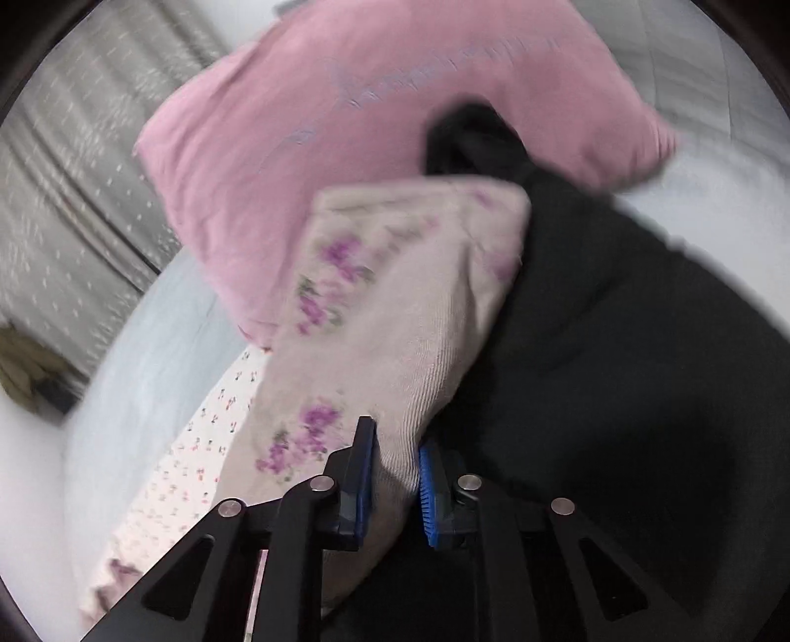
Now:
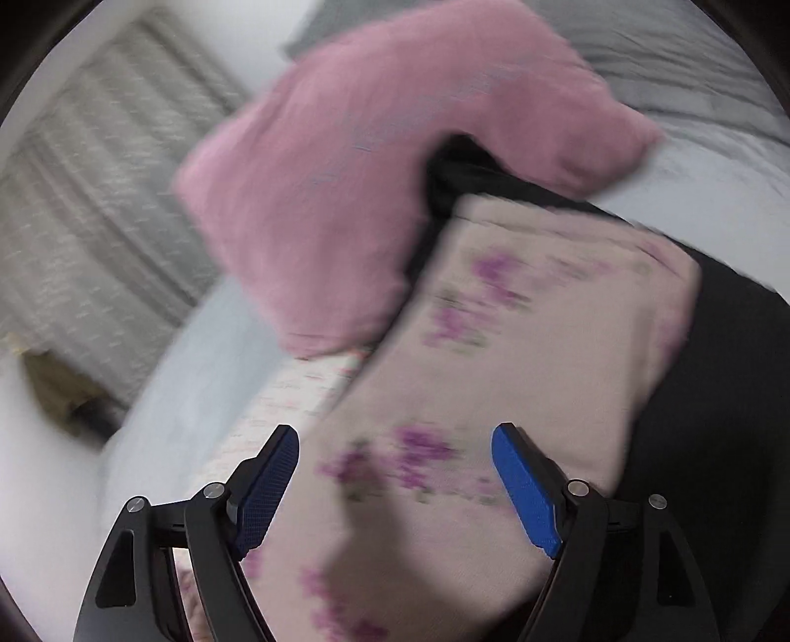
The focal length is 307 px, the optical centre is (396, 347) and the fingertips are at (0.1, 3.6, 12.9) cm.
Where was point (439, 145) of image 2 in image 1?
[450, 111]
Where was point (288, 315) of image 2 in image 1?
[245, 298]
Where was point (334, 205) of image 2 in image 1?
[310, 169]
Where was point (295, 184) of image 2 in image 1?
[264, 141]
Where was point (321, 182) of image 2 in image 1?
[297, 140]
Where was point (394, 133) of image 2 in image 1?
[396, 90]
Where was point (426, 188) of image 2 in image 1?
[427, 159]
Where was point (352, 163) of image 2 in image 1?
[339, 120]
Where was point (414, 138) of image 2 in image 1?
[421, 98]
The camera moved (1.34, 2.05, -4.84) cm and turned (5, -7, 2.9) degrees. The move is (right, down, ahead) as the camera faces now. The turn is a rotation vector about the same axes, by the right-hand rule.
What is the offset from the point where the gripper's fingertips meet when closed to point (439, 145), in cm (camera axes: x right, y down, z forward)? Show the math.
In image 1: (450, 111)
Lens distortion: large, but it mostly cancels out here
Corrected for the turn = (450, 111) rotated by (-5, 7, -2.9) degrees = (474, 142)
Disparity in x = 474 - 439 = 35 px
Pixels from centre = 474 - 396 = 78 px
Depth = (focal length * move right - pixels from centre * move ahead) / disparity = (307 * 1.34 - 78 * (-4.84)) / 35 = (411.38 - (-377.52)) / 35 = 788.9 / 35 = 22.5 cm
Right of the camera: about 3.7 cm
Down from the camera: about -17.7 cm
Offset = (right, down, depth) - fingertips = (3.7, -17.7, 22.5) - (0.1, 3.6, 12.9) = (3.6, -21.3, 9.6) cm
Between the fingers? no
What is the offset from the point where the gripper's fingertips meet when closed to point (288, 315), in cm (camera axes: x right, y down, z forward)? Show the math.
In image 1: (245, 298)
Lens distortion: large, but it mostly cancels out here
Corrected for the turn = (245, 298) rotated by (-5, 7, -2.9) degrees = (289, 333)
Disparity in y = 333 - 315 = 18 px
Pixels from centre = 333 - 347 = -14 px
Depth = (focal length * move down - pixels from centre * move ahead) / disparity = (307 * 2.05 - (-14) * (-4.84)) / 18 = (629.35 - 67.76) / 18 = 561.59 / 18 = 31.2 cm
Right of the camera: about -11.5 cm
Down from the camera: about -3.4 cm
Offset = (right, down, depth) - fingertips = (-11.5, -3.4, 31.2) - (0.1, 3.6, 12.9) = (-11.6, -7.0, 18.3) cm
Between the fingers? no
